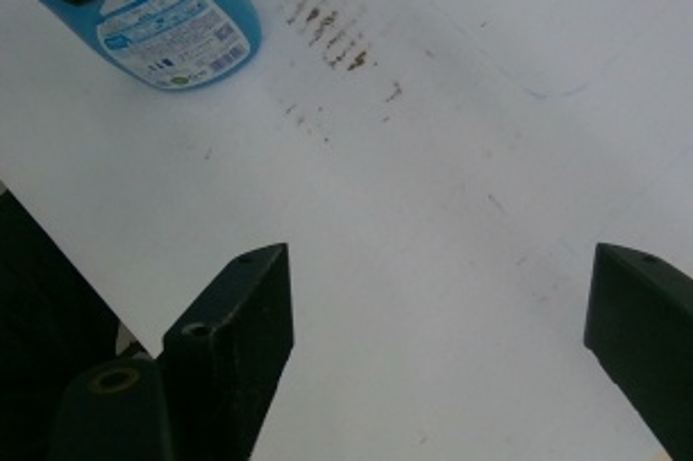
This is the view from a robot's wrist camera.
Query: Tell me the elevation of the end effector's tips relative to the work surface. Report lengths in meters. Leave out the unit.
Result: 0.206
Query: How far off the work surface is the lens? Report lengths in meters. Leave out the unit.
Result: 0.319
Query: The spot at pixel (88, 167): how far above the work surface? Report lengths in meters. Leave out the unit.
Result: 0.000
